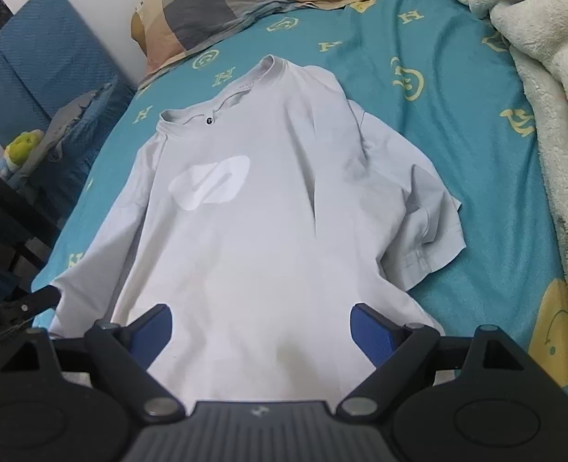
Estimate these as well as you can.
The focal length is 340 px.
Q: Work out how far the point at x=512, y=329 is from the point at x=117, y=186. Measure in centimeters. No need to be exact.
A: Best guess: 54 cm.
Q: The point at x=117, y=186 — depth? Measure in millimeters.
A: Maybe 493 mm.
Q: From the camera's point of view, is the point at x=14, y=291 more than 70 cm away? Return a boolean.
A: True
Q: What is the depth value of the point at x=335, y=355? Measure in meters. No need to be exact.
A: Looks like 0.20 m.
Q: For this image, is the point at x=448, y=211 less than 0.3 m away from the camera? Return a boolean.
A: True
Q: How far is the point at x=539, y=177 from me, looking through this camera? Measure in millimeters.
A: Close to 223 mm.
